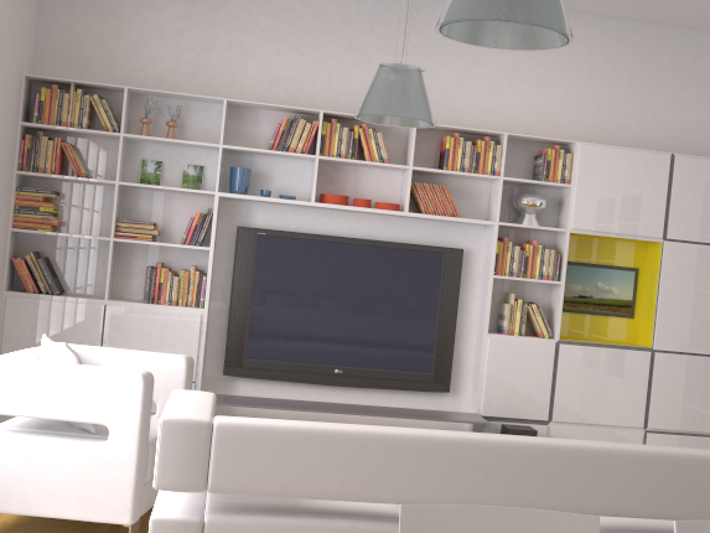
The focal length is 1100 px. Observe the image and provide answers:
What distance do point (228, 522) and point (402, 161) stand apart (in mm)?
4581

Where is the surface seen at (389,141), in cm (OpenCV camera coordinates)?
(26, -92, 810)

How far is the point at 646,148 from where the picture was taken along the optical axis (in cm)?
840

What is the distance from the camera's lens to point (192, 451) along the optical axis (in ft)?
12.8

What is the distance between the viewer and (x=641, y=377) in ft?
26.4

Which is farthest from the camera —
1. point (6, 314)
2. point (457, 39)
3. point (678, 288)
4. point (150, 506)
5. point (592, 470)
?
point (678, 288)

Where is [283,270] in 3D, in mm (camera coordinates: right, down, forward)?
(-512, 32, 7960)

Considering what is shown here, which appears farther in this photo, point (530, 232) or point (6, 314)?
point (530, 232)

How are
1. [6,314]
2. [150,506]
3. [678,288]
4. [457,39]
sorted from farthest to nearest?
1. [678,288]
2. [6,314]
3. [150,506]
4. [457,39]

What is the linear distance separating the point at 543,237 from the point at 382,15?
6.71ft

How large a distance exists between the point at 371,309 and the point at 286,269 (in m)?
0.68

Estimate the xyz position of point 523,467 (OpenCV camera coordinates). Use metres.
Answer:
(0.63, 0.75, 4.04)

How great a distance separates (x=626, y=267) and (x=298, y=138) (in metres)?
2.69

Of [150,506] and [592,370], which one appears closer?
[150,506]

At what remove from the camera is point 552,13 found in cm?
346

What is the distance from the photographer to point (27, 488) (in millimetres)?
5218

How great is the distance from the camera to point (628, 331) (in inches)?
328

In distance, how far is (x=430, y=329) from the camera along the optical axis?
808cm

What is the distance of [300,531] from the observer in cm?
396

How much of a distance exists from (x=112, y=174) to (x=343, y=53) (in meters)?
1.88

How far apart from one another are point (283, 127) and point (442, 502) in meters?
4.29

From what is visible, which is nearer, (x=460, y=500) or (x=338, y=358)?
(x=460, y=500)

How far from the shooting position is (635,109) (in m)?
8.39
